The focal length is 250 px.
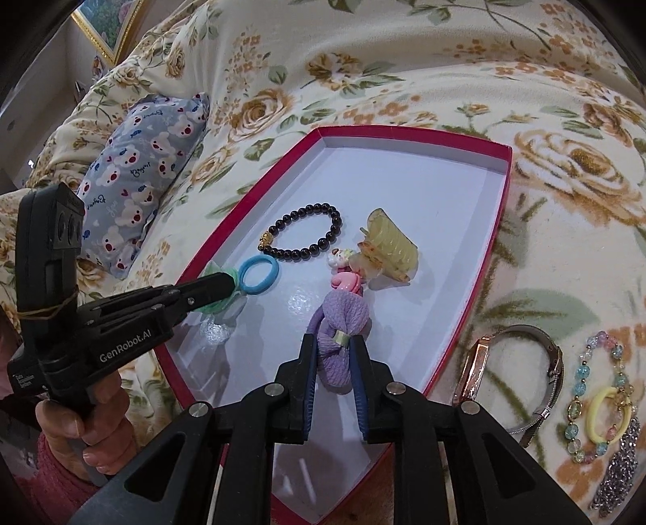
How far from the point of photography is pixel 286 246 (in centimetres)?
20.7

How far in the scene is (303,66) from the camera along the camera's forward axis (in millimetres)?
336

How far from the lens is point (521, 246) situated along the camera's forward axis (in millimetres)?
123

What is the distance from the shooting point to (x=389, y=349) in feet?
0.434

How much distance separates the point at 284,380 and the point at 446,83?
378 millimetres

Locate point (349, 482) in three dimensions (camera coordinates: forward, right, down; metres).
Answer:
(0.099, 0.011, 0.110)

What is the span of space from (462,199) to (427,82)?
238mm

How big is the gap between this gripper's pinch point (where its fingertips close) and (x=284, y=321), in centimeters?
5.1

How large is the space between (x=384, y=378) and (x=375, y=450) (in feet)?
0.178

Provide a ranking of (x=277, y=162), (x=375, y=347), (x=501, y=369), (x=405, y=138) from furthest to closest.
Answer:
1. (x=277, y=162)
2. (x=405, y=138)
3. (x=375, y=347)
4. (x=501, y=369)

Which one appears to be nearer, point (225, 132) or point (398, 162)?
point (398, 162)

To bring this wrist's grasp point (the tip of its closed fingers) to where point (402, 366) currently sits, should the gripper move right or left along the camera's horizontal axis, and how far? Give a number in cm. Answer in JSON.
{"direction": "right", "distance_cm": 3.9}

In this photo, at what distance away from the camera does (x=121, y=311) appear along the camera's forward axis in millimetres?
104

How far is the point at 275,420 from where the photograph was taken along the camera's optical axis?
6.8 centimetres

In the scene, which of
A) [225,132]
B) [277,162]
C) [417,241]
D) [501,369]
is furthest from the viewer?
[225,132]

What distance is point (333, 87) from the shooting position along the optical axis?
13.49 inches

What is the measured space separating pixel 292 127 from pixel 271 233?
25.5cm

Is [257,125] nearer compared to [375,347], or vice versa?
[375,347]

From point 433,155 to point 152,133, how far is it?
670 mm

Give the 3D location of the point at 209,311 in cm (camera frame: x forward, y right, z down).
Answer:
(18.9, -9.9, 2.9)

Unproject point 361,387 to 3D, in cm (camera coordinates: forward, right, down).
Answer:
(8.5, 1.2, 4.1)

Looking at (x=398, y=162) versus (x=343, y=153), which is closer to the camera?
(x=398, y=162)

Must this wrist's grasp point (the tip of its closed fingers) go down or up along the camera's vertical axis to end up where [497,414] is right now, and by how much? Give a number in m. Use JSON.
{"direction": "down", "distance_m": 0.032}

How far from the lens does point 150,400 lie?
18.3cm

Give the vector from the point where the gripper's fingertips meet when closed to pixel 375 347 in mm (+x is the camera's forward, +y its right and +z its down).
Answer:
(6, 26, 4)

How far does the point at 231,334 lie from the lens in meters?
0.182

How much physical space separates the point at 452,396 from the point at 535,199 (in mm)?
149
